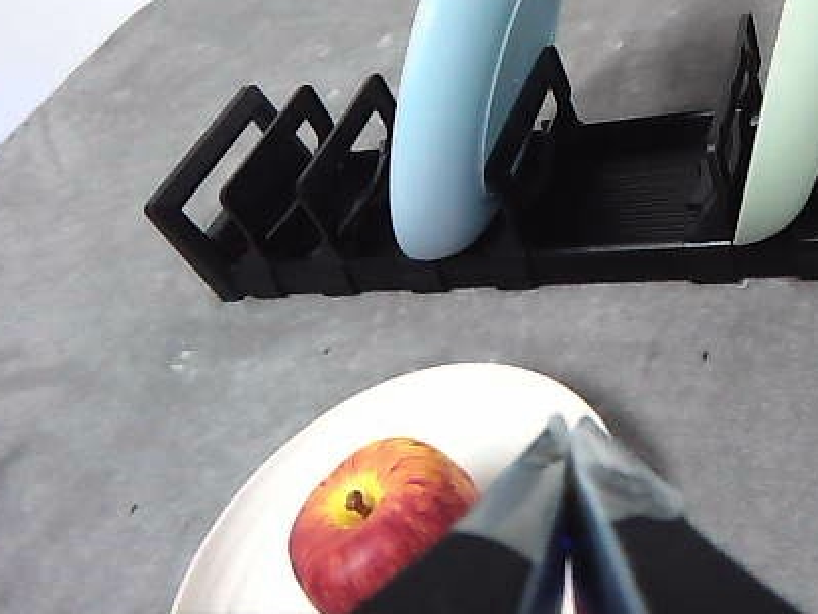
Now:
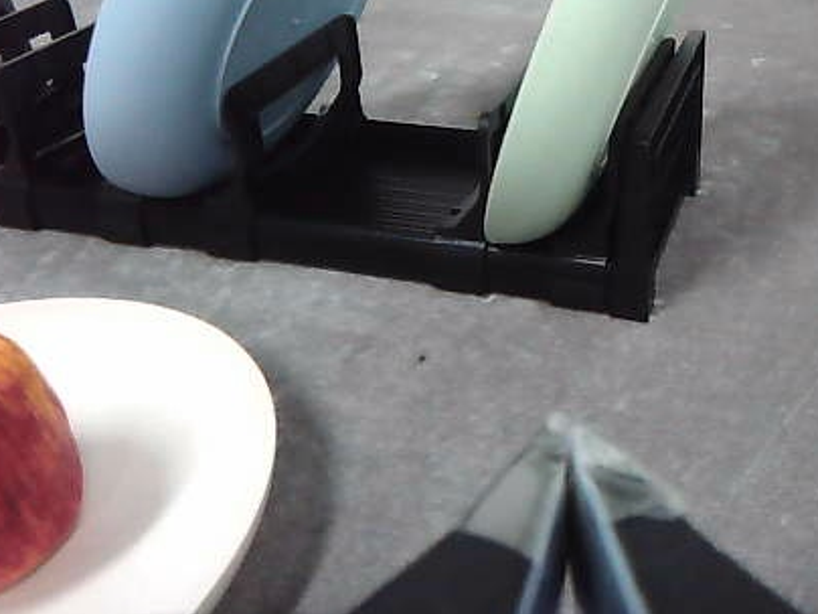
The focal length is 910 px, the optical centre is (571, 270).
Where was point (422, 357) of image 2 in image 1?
[705, 354]
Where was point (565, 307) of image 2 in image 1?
[814, 278]
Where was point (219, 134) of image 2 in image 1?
[486, 196]
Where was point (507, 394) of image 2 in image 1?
[788, 377]
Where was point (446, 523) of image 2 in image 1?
[774, 506]
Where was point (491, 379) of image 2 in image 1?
[770, 365]
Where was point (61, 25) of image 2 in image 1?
[312, 109]
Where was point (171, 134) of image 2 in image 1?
[456, 218]
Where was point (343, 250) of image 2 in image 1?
[607, 265]
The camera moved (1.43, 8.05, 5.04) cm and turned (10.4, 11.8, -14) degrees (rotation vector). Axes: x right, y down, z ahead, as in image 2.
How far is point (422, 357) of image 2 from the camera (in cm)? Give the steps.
Same point in image 1: (705, 354)
Lens distortion: small
With the camera's turn undone = (705, 354) rotated by (-10.4, -11.8, 14) degrees = (474, 531)
Parallax in y = 531 - 357 = 174 px
Pixels from centre = 531 - 270 = 261 px
Depth = (focal length × move down - pixels from centre × move ahead) / parallax = (910 × 8.05 - 261 × 5.04) / 174 = (7325.5 - 1315.44) / 174 = 6010.06 / 174 = 34.5 cm
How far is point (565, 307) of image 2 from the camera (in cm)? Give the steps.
Same point in image 1: (814, 278)
Lens distortion: small
With the camera's turn undone = (814, 278) rotated by (-10.4, -11.8, 14) degrees = (597, 477)
Parallax in y = 477 - 307 = 170 px
Pixels from centre = 477 - 270 = 207 px
Depth = (focal length × move down - pixels from centre × move ahead) / parallax = (910 × 8.05 - 207 × 5.04) / 170 = (7325.5 - 1043.28) / 170 = 6282.22 / 170 = 37.0 cm
